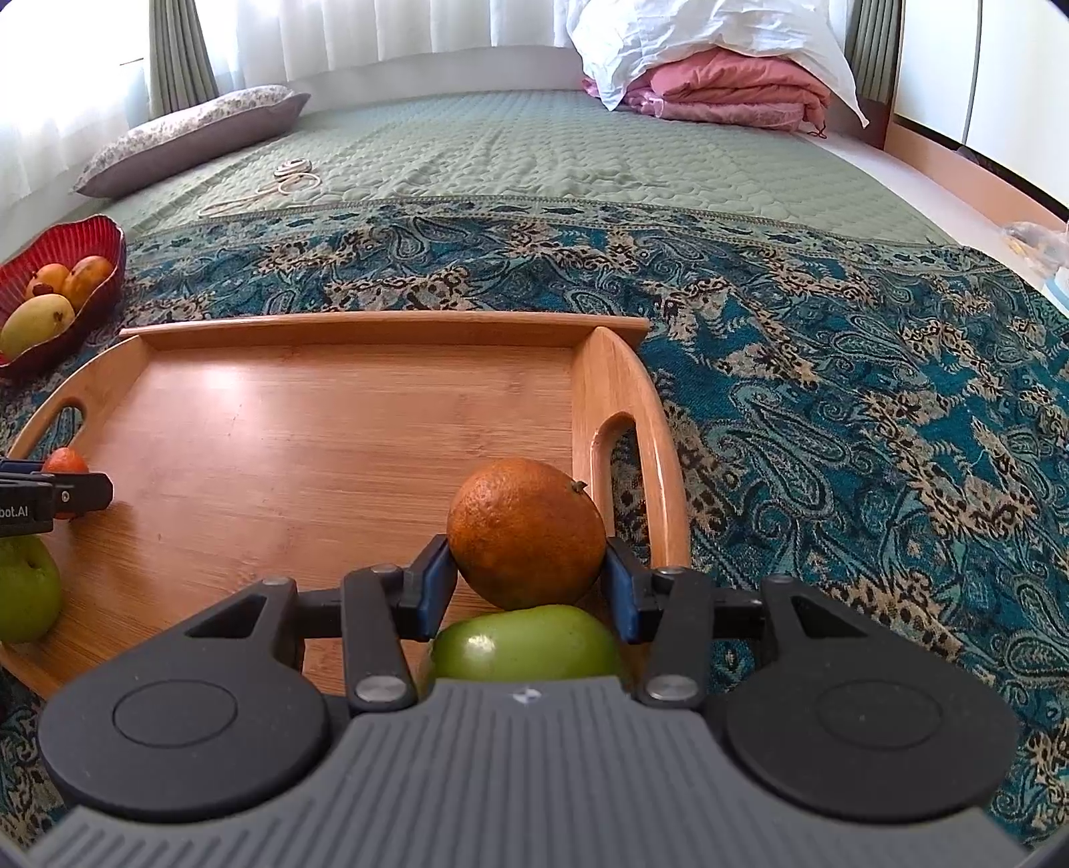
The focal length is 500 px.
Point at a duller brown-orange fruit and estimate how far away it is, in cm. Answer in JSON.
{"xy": [525, 531], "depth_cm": 12.2}
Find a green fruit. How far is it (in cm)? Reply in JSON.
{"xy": [543, 643], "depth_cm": 10.0}
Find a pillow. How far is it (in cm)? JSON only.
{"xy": [184, 139], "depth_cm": 85.8}
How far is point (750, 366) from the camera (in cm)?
26.8
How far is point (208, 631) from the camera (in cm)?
6.7
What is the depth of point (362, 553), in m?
0.18
